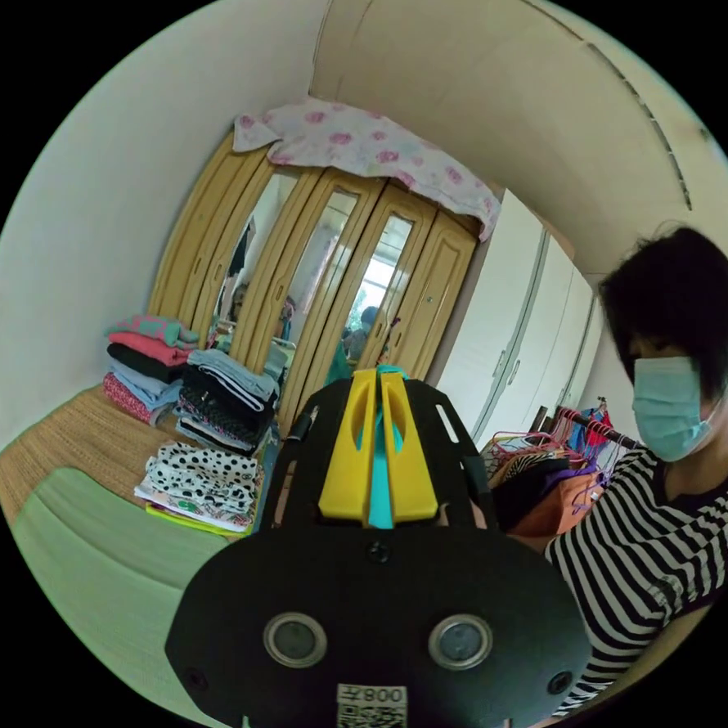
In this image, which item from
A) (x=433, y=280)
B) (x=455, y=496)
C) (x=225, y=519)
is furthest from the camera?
(x=433, y=280)

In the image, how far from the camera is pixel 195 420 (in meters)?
0.958

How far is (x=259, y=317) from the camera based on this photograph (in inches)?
46.96

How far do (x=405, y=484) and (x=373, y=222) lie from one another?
1343mm

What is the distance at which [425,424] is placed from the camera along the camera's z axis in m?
0.085

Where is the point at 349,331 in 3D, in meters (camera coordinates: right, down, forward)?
(-0.083, -0.186, 1.319)

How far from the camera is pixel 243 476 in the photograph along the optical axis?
0.816 meters

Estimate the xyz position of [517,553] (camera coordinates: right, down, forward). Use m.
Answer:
(0.039, 0.048, 0.038)

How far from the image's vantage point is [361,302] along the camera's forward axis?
4.202 feet

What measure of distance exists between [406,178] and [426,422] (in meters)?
1.219

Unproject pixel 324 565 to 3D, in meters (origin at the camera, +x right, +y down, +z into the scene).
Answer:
(-0.010, 0.047, 0.041)

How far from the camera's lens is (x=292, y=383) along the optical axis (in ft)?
4.496

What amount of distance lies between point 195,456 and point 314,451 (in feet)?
3.424

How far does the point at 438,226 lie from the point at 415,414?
1366 millimetres

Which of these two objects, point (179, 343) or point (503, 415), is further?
point (503, 415)

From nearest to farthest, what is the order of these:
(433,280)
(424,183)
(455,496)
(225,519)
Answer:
(455,496), (225,519), (424,183), (433,280)

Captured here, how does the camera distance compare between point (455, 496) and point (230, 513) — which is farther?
point (230, 513)

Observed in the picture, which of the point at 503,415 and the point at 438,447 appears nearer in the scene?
the point at 438,447

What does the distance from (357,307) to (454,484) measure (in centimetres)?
127.5

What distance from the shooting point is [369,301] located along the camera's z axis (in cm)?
128.3

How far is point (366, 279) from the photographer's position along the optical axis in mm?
1246

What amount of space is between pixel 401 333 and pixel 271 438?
966 mm

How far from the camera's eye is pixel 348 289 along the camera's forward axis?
124.7 centimetres
